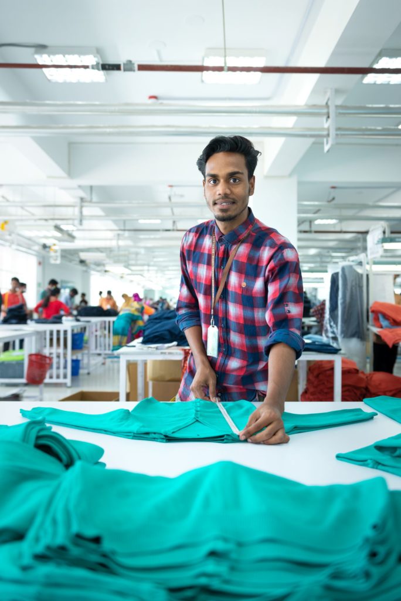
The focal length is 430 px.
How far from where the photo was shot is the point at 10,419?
3.93 ft

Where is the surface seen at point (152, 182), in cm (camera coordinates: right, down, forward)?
(-81, -201, 731)

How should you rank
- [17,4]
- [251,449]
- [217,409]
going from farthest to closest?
1. [17,4]
2. [217,409]
3. [251,449]

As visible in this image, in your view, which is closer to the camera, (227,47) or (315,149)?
(227,47)

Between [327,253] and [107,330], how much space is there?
10.8 m

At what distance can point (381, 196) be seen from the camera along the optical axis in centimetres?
980

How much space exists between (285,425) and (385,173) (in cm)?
716

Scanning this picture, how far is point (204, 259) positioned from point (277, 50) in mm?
3726

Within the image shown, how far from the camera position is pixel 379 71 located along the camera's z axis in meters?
3.64

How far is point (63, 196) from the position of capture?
10305 mm

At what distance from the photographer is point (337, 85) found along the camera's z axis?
13.7 feet

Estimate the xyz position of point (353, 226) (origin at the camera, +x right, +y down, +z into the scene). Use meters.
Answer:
(4.57, -2.19, 12.78)

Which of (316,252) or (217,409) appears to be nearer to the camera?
(217,409)

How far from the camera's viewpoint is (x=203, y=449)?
97 cm

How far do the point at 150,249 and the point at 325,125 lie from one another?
43.2 ft

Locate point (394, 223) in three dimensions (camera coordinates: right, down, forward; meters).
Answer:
(5.34, -2.12, 11.82)

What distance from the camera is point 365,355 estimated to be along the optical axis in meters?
5.33

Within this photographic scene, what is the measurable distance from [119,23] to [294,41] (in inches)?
66.6

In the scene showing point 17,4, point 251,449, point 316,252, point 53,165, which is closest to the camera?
point 251,449

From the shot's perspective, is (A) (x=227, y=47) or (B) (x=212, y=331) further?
(A) (x=227, y=47)

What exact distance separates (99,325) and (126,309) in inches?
98.4

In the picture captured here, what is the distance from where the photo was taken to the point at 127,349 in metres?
3.61

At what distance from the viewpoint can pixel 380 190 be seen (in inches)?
367
